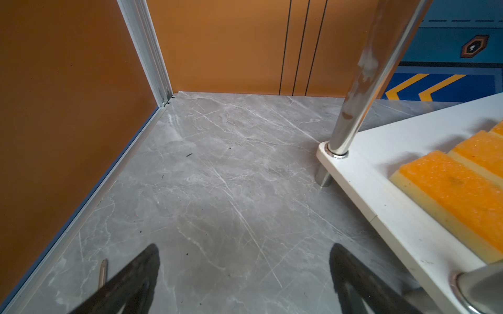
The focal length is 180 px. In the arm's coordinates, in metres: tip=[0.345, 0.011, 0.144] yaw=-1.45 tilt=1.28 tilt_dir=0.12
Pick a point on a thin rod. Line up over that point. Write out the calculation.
Thin rod: at (103, 271)
Spot straight below the gripper: (245, 302)
Error right in the image ≈ -0.166 m
Error up in the image ≈ 0.026 m
Image right, in the arm's axes = (cos(yaw), sin(yaw)) = (cos(-1.45), sin(-1.45)) = (0.121, -0.993)
Image up, in the arm's axes = (-sin(yaw), cos(yaw)) = (0.993, 0.121)
Move = error right × image right + error up × image up = -0.166 × (0.121, -0.993) + 0.026 × (0.993, 0.121) = (0.006, 0.168) m
Target = tip + move = (0.345, 0.011) + (0.006, 0.168) = (0.351, 0.179) m
Distance to move = √(0.006² + 0.168²) = 0.168 m
Lined up to begin with (within 0.02 m)? 0.168 ≥ 0.02, so no
